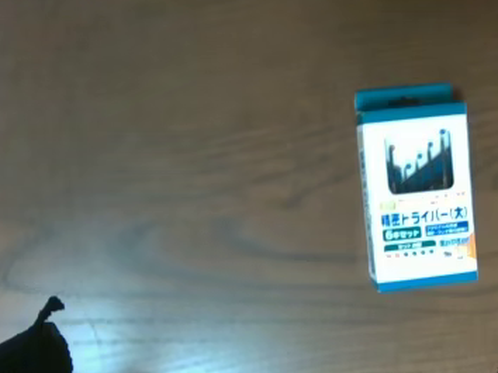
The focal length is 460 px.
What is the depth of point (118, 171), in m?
0.339
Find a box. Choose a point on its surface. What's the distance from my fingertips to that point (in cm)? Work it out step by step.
Where the fingertips would meet: pixel (281, 361), depth ≈ 9.5 cm
Box: pixel (410, 117), depth ≈ 32.7 cm
Forward = object depth − fingertip depth = 32.7 − 9.5 = 23.2 cm
Right of the fingertips ≈ 9.1 cm
Down from the fingertips ≈ -8.9 cm
Distance = √(forward² + right² + down²) = √(23.2² + 9.1² + (-8.9)²) = 26.5 cm
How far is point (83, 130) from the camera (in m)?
0.336
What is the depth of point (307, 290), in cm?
35.2
